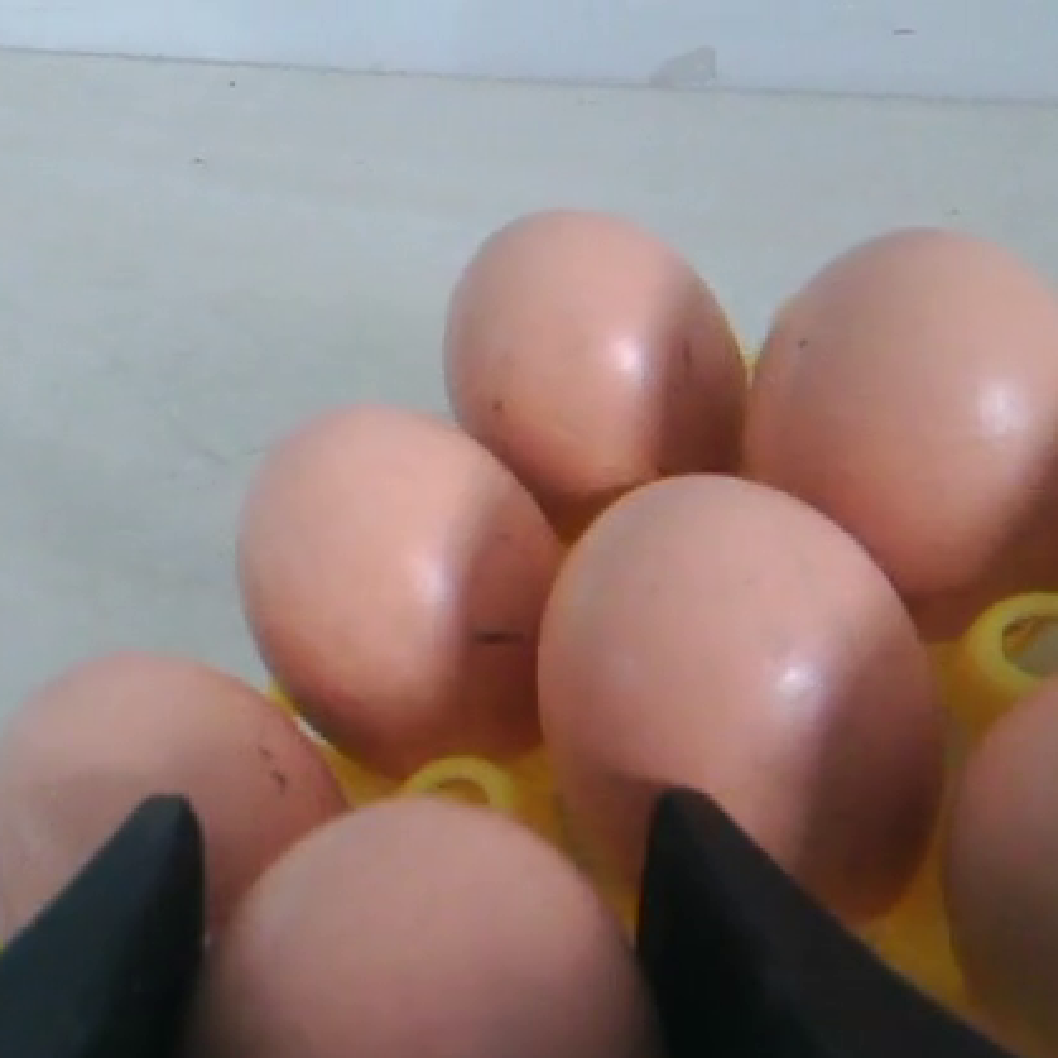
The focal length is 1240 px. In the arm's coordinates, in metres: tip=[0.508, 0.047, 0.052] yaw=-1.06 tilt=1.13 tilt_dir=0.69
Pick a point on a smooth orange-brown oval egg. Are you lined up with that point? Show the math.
Smooth orange-brown oval egg: at (415, 1036)
Where the gripper would land if lowered vertically: (427, 884)
Offset right in the picture ≈ 0.007 m
Offset up in the picture ≈ -0.024 m
Picture right, in the arm's axes = (cos(yaw), sin(yaw)) = (cos(-1.06), sin(-1.06)) = (0.489, -0.872)
Picture up, in the arm's axes = (-sin(yaw), cos(yaw)) = (0.872, 0.489)
Move = offset right × picture right + offset up × picture up = 0.007 × (0.489, -0.872) + (-0.024) × (0.872, 0.489) = (-0.018, -0.018) m
Goal = tip + move = (0.508, 0.047) + (-0.018, -0.018) = (0.490, 0.029) m
Distance to move = √((-0.018)² + (-0.018)²) = 0.025 m
Lined up (within 0.02 m)? 0.025 ≥ 0.02, so no
